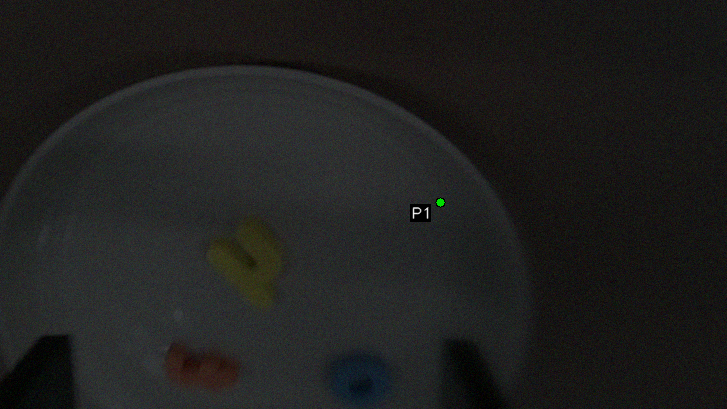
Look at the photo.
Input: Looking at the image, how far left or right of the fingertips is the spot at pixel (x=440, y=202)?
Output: 6 centimetres to the right
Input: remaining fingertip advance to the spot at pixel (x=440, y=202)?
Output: 8 centimetres
